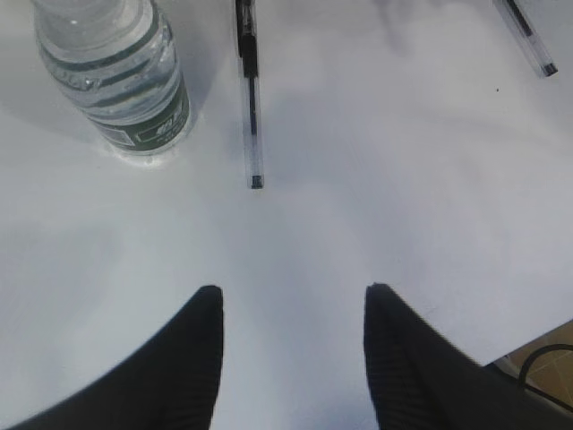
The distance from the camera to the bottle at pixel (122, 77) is 7.5 inches.
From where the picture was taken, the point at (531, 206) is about 13.7 inches away.
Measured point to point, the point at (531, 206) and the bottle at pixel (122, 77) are 12.2 inches apart.
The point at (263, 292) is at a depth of 12.1 inches.
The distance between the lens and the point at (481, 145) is 13.7 inches.
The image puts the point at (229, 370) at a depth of 11.7 inches.
